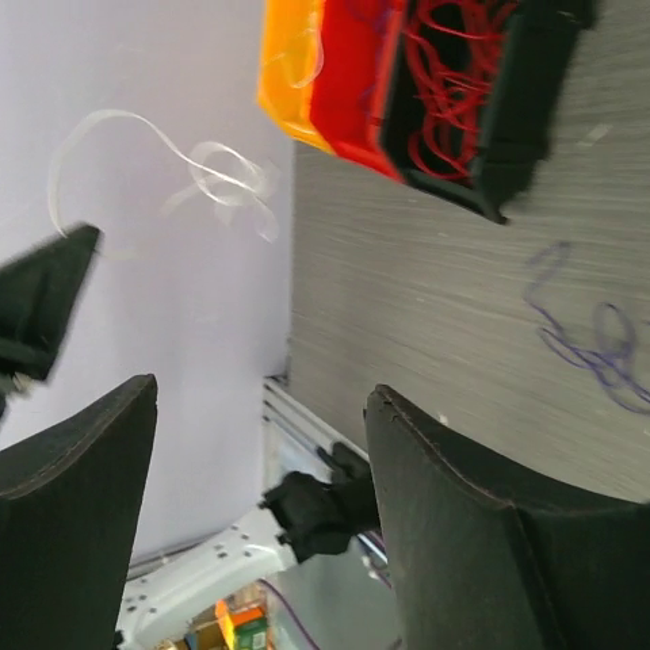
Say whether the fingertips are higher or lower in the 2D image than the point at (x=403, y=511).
higher
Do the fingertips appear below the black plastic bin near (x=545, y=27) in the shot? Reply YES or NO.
YES
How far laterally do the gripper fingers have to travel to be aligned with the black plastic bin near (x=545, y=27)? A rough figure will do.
7 in right
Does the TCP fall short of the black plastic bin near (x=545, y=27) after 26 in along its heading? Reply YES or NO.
NO
